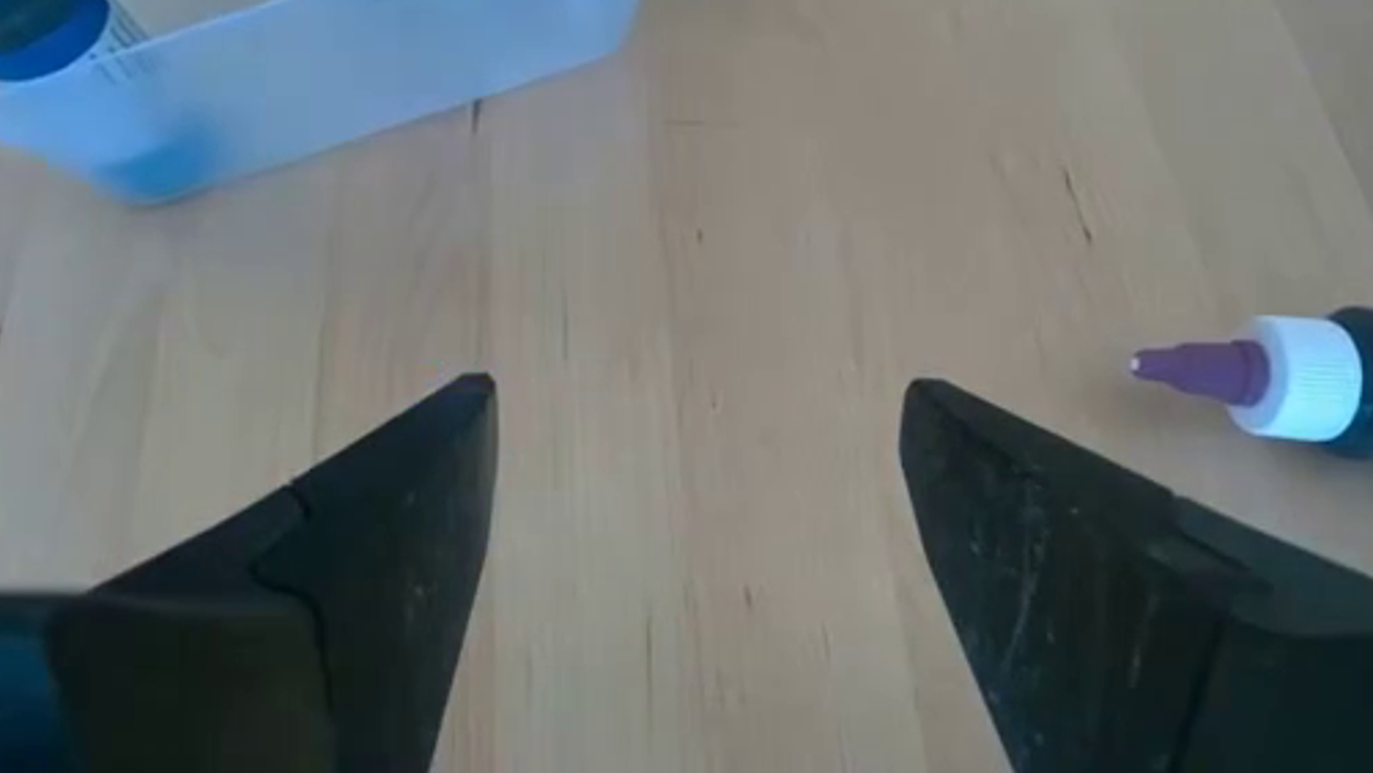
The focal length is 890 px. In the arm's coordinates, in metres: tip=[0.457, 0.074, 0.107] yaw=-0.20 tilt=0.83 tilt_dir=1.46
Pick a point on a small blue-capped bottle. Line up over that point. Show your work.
Small blue-capped bottle: at (17, 6)
Going straight down, the gripper lands at: (702, 572)
Gap right in the image ≈ -0.145 m
Gap up in the image ≈ 0.107 m
Image right, in the arm's axes = (cos(yaw), sin(yaw)) = (cos(-0.20), sin(-0.20)) = (0.980, -0.199)
Image up, in the arm's axes = (-sin(yaw), cos(yaw)) = (0.199, 0.980)
Move = gap right × image right + gap up × image up = -0.145 × (0.980, -0.199) + 0.107 × (0.199, 0.980) = (-0.121, 0.134) m
Goal = tip + move = (0.457, 0.074) + (-0.121, 0.134) = (0.336, 0.208) m
Length of the move = √((-0.121)² + 0.134²) = 0.181 m
Lined up already (within 0.02 m)? 0.181 ≥ 0.02, so no
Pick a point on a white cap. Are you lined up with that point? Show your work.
White cap: at (1308, 407)
Going straight down, the gripper lands at: (702, 572)
Gap right in the image ≈ 0.132 m
Gap up in the image ≈ 0.029 m
Image right, in the arm's axes = (cos(yaw), sin(yaw)) = (cos(-0.20), sin(-0.20)) = (0.980, -0.199)
Image up, in the arm's axes = (-sin(yaw), cos(yaw)) = (0.199, 0.980)
Move = gap right × image right + gap up × image up = 0.132 × (0.980, -0.199) + 0.029 × (0.199, 0.980) = (0.135, 0.002) m
Goal = tip + move = (0.457, 0.074) + (0.135, 0.002) = (0.592, 0.076) m
Length of the move = √(0.135² + 0.002²) = 0.135 m
Lined up (within 0.02 m)? 0.135 ≥ 0.02, so no
